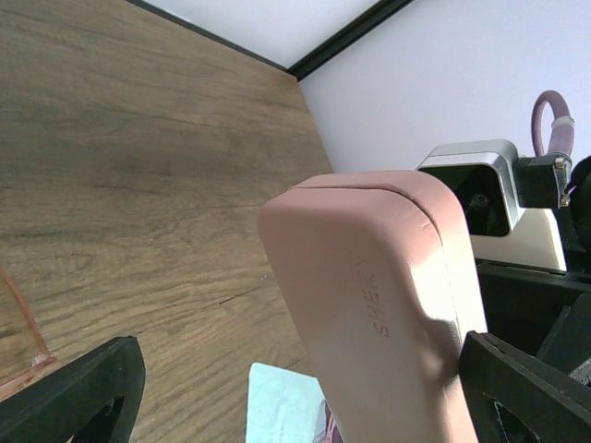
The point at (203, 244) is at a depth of 41.3 cm.
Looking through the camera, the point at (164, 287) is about 35.3 cm away.
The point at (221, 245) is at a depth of 43.4 cm.
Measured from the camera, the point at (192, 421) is 32.4 cm away.
